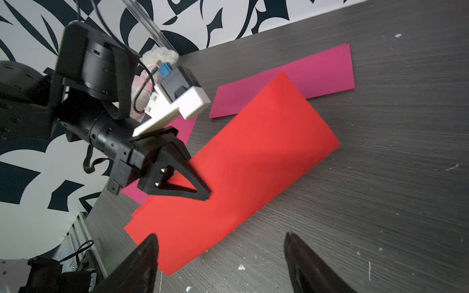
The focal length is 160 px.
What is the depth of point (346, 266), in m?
0.19
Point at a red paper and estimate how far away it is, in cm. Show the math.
Position in the image: (277, 138)
Edge pixels: (202, 148), (255, 212)
Size in the image = sqrt((255 - 202)^2 + (212 - 148)^2) = 83 px
Physical size ≈ 10.1 cm
Depth = focal length * physical size / size in the image = 160 * 10.1 / 83 = 19.5 cm
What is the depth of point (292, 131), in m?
0.18
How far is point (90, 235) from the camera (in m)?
0.53
